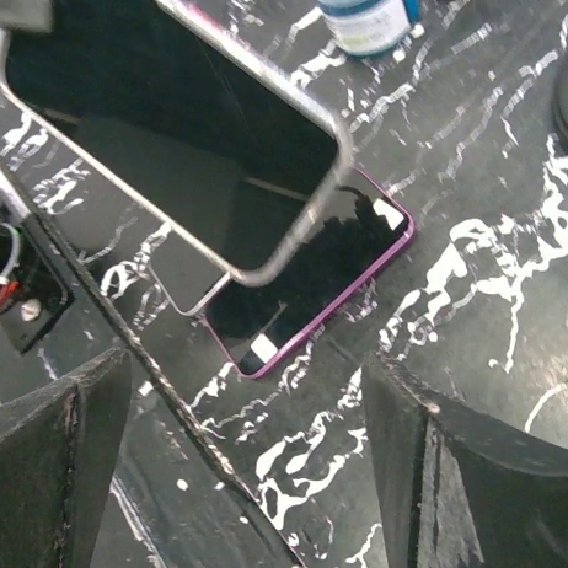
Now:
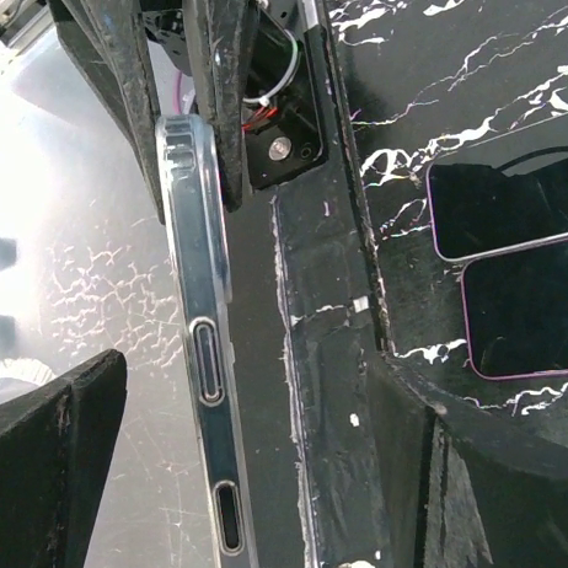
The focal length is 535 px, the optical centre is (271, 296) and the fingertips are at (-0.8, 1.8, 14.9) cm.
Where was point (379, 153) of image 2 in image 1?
[110, 272]
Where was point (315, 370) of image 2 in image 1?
[132, 467]
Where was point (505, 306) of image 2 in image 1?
[241, 314]
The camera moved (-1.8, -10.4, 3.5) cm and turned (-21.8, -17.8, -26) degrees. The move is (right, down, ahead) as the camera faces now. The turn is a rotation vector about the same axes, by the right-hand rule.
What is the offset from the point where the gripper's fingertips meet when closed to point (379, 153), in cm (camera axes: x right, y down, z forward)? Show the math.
Match in image 1: (110, 272)
Lens distortion: small
With the camera's turn undone = (110, 272) rotated by (21.8, 17.8, 26) degrees = (346, 27)
Parallax in y = 27 - 153 = -126 px
Pixels from centre = 27 - 296 = -269 px
Depth = (focal length * move down - pixels from centre * move ahead) / parallax = (535 * (-10.4) - (-269) * 3.5) / (-126) = (-5564 - (-941.5)) / (-126) = -4622.5 / (-126) = 36.7 cm
Right of the camera = (x - centre x) * depth / focal length = (379 - 271) * 36.7 / 535 = 7.4 cm
Down from the camera = (y - centre y) * depth / focal length = (153 - 296) * 36.7 / 535 = -9.8 cm
From the fingertips = (right, down, depth) - fingertips = (7.4, -9.8, 36.7) - (-0.8, 1.8, 14.9) = (8.2, -11.6, 21.8) cm
Between the fingers? no
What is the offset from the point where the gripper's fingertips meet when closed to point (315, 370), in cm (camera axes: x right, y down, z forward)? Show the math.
Match in image 1: (132, 467)
Lens distortion: small
With the camera's turn undone = (132, 467) rotated by (21.8, 17.8, 26) degrees = (287, 224)
Parallax in y = 224 - 370 = -146 px
Pixels from centre = 224 - 296 = -72 px
Depth = (focal length * move down - pixels from centre * move ahead) / parallax = (535 * (-10.4) - (-72) * 3.5) / (-146) = (-5564 - (-252)) / (-146) = -5312 / (-146) = 36.4 cm
Right of the camera = (x - centre x) * depth / focal length = (315 - 271) * 36.4 / 535 = 3.0 cm
Down from the camera = (y - centre y) * depth / focal length = (370 - 296) * 36.4 / 535 = 5.0 cm
From the fingertips = (right, down, depth) - fingertips = (3.0, 5.0, 36.4) - (-0.8, 1.8, 14.9) = (3.8, 3.2, 21.5) cm
Between the fingers? no
